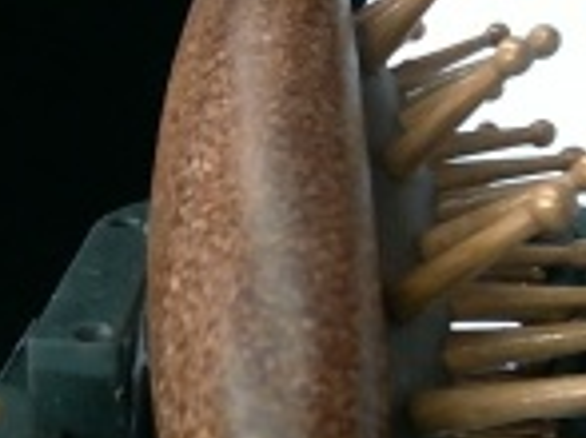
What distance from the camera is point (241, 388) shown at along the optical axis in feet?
0.198

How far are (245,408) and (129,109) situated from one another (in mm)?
1205

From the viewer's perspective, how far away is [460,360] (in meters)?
0.084

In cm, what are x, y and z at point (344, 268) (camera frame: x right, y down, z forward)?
(0.4, 0.4, 6.3)

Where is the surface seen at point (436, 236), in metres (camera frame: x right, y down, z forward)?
(0.014, 0.002, 0.083)

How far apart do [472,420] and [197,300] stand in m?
0.028

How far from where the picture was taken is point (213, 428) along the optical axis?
0.199ft

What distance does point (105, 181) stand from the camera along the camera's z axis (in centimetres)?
122.6

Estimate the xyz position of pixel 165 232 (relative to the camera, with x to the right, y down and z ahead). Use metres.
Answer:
(-0.010, 0.001, 0.069)

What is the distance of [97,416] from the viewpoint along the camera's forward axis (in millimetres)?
74

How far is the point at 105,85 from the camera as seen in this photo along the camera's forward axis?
120.7 cm

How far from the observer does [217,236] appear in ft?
0.212

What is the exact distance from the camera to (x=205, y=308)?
0.208 ft

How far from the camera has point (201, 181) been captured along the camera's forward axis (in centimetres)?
6.7
